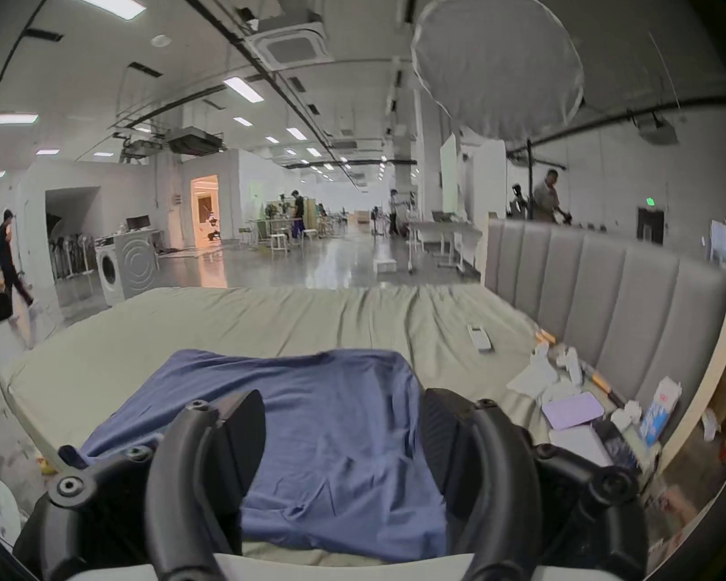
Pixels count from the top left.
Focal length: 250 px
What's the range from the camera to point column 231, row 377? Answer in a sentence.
Point column 231, row 377 sits about 0.52m away.
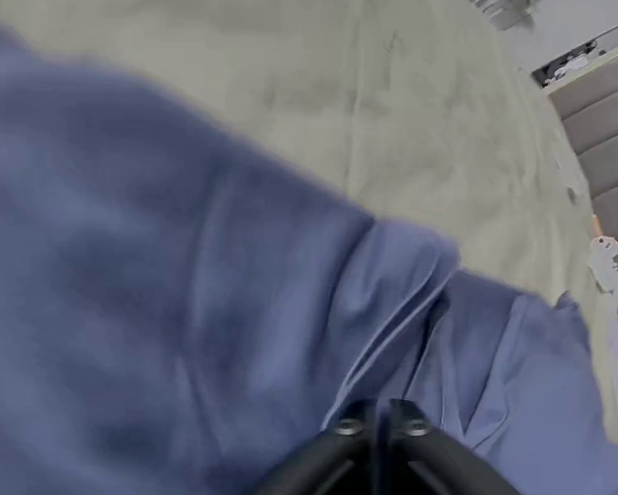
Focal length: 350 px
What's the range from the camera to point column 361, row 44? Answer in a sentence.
Point column 361, row 44 sits about 0.23m away.
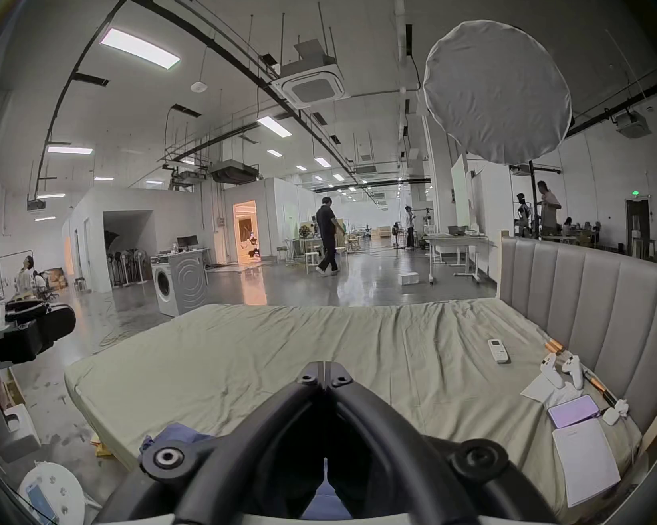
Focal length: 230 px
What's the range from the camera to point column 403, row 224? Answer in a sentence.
Point column 403, row 224 sits about 7.18m away.
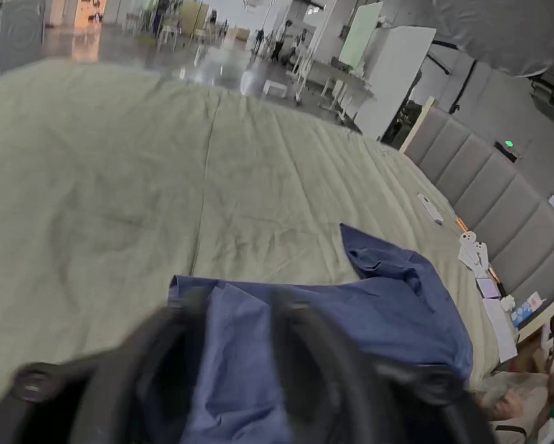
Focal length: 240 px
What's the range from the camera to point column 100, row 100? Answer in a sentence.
Point column 100, row 100 sits about 0.44m away.
